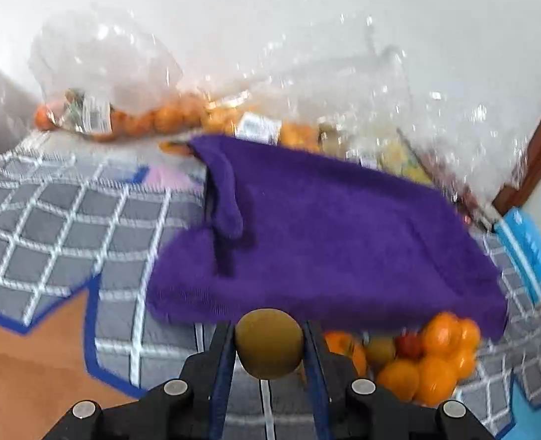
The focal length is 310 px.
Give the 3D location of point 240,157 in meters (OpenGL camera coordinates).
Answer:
(-0.033, 0.069, -0.331)

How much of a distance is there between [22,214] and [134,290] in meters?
0.14

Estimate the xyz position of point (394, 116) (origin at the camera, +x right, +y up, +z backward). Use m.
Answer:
(0.185, 0.160, -0.416)

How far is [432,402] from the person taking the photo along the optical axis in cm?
17.4

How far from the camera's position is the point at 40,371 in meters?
0.13

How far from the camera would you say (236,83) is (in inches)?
15.36

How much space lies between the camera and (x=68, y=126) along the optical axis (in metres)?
0.30

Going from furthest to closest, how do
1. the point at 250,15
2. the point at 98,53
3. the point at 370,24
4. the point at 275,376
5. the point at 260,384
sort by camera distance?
the point at 250,15 → the point at 370,24 → the point at 98,53 → the point at 260,384 → the point at 275,376

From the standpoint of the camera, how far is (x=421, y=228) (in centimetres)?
37.1

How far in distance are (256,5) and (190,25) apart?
0.10 metres

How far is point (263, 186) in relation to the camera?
1.088 feet

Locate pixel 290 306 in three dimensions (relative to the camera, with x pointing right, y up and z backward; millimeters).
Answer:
(14, -57, -196)

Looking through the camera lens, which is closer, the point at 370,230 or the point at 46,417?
the point at 46,417

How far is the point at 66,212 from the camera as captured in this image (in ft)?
0.75

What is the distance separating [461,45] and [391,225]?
384mm

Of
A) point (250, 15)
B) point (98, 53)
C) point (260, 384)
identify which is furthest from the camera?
point (250, 15)

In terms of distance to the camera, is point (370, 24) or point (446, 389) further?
point (370, 24)

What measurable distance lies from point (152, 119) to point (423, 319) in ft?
1.25

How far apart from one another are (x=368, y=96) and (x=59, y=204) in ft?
1.37

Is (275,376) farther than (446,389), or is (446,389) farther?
(446,389)

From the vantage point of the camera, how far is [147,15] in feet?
1.15

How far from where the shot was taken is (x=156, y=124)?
1.209 feet

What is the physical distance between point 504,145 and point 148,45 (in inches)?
24.13
